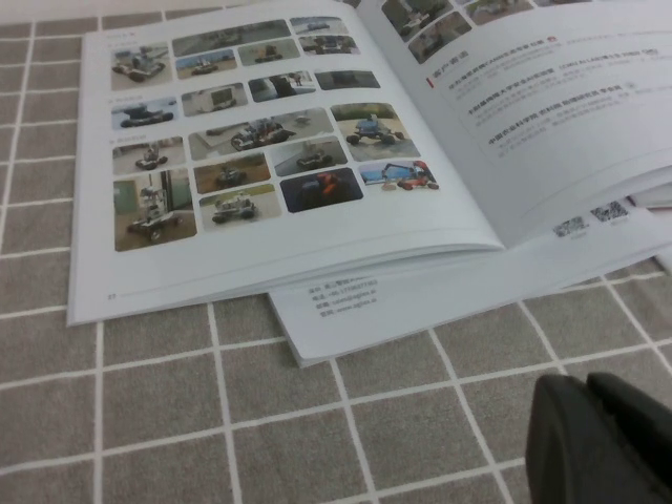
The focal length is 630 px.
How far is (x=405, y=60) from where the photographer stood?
44.3 cm

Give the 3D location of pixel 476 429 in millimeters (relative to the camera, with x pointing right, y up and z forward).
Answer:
(60, -71, 266)

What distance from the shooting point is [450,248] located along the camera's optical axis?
0.327m

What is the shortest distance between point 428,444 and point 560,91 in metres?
0.227

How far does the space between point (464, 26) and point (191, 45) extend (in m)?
0.196

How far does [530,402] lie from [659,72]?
0.225 meters

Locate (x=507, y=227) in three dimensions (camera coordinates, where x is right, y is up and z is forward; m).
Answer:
(0.094, 0.018, 0.340)

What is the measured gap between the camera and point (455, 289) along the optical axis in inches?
12.53

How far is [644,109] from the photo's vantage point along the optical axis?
0.354 meters

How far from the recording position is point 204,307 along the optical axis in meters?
0.305

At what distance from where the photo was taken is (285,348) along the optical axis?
0.291 metres

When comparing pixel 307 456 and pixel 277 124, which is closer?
pixel 307 456

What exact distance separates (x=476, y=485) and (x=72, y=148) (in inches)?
11.92

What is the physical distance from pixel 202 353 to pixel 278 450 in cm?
6.0

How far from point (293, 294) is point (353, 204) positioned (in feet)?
0.220

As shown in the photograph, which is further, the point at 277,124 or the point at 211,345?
the point at 277,124

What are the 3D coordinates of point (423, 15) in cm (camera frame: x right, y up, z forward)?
(6.5, 17.4, 45.3)

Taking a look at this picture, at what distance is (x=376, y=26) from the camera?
18.78 inches

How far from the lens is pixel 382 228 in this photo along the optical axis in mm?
335

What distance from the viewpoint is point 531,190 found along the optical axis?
344 millimetres
